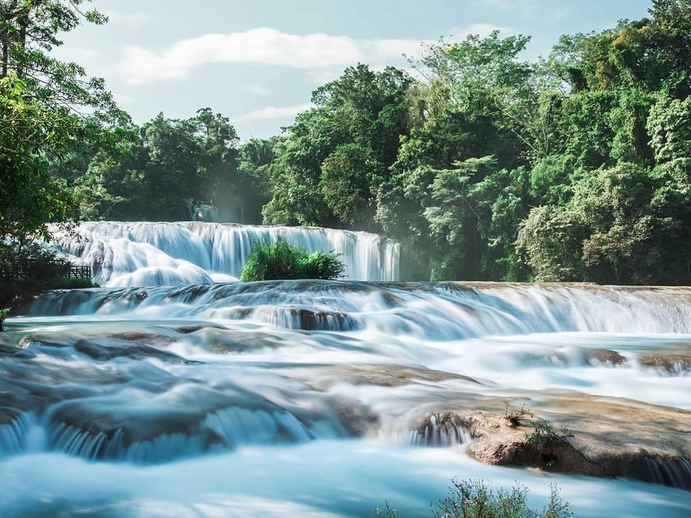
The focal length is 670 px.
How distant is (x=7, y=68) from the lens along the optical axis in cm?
1448

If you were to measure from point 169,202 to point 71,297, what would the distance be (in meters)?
36.5

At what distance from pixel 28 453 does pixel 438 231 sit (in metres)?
27.8

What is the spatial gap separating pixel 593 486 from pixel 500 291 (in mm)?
12156

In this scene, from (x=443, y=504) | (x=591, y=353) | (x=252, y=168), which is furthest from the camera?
(x=252, y=168)

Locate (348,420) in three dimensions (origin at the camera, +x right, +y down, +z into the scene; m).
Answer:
(0.03, 1.59, 6.57)

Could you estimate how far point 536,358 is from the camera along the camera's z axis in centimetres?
1027

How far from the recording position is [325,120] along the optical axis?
42543 millimetres

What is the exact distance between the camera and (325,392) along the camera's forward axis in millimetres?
7340

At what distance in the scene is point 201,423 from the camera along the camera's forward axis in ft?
20.2

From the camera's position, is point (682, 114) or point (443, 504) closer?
point (443, 504)

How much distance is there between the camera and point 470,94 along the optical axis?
36.8 meters

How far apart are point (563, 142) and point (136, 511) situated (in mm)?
33073

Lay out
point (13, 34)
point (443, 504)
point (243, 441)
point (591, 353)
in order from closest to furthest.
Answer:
1. point (443, 504)
2. point (243, 441)
3. point (591, 353)
4. point (13, 34)

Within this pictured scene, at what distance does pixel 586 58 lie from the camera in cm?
3774

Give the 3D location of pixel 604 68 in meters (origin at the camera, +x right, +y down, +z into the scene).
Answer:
(12.96, -9.55, 33.94)

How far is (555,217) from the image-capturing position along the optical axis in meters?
28.7

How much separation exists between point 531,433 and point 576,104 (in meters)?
31.8

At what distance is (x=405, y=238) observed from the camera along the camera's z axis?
113 feet

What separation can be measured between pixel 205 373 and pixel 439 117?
98.5 feet

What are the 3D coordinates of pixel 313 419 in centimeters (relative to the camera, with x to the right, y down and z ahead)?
(-32, 158, 656)

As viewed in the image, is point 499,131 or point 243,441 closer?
point 243,441

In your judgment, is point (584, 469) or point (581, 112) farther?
point (581, 112)
